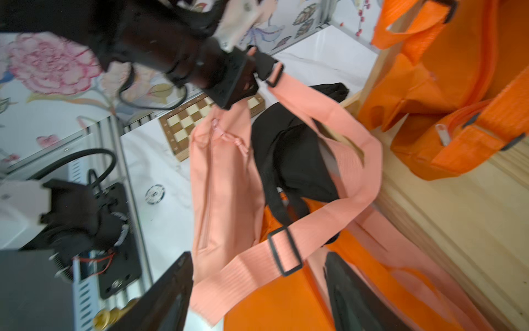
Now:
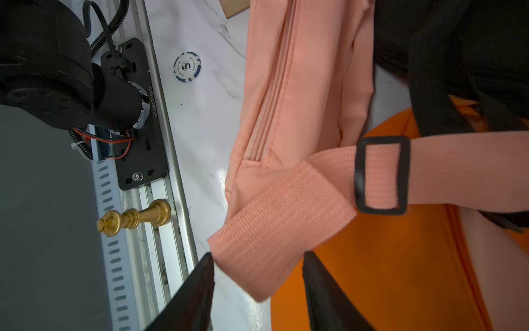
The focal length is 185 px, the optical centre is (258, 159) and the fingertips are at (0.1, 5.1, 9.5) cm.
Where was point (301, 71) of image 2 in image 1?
[219, 197]
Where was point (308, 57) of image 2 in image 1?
[221, 189]
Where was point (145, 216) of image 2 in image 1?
[124, 312]
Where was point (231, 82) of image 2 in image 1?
[184, 198]
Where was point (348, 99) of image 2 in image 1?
[255, 196]
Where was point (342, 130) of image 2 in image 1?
[254, 213]
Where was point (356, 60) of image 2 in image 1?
[250, 176]
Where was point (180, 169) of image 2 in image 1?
[150, 269]
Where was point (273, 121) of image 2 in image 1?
[210, 225]
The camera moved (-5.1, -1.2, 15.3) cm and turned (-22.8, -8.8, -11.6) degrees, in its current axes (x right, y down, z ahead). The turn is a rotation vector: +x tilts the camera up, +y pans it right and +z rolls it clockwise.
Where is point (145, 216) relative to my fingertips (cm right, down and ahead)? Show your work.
In image 1: (124, 312)
Lens distortion: small, but non-square pixels can throw off triangulation
Estimated depth: about 20.4 cm
Right of the camera: about -12.5 cm
Down from the camera: about 5.9 cm
From the fingertips = (right, down, depth) - fingertips = (-12.5, 5.9, 20.4) - (0.1, 5.1, 9.5) = (-12.6, 0.8, 10.9) cm
Between the fingers? no
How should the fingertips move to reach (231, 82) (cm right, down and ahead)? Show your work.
In image 1: (184, 198)
Lens distortion: small, but non-square pixels can throw off triangulation
Estimated depth: about 23.6 cm
Right of the camera: about -3.4 cm
Down from the camera: about -9.0 cm
From the fingertips = (right, down, depth) - fingertips = (-3.4, -9.0, 23.6) - (0.1, 5.1, 9.5) = (-3.5, -14.1, 14.1) cm
Between the fingers? no
